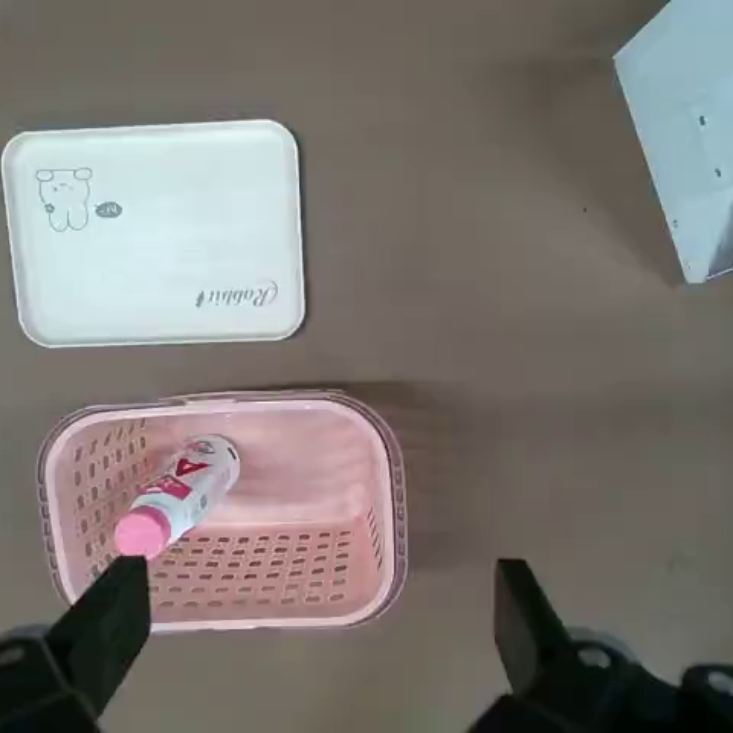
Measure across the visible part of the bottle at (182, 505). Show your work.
Actual size ≈ 5.3 cm
Opposite edges: (156, 478), (199, 522)
Size in pixels = √((199 - 156)² + (522 - 478)²) = 62 px
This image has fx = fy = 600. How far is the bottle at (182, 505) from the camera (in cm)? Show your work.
Distance from the camera = focal length · actual size / size in pixels = 600 · 5.3 / 62 = 51.3 cm
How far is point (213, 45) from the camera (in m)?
0.588
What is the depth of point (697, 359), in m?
0.613
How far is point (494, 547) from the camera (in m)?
0.652
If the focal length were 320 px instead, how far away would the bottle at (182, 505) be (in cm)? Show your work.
Distance from the camera = focal length · actual size / size in pixels = 320 · 5.3 / 62 = 27.4 cm
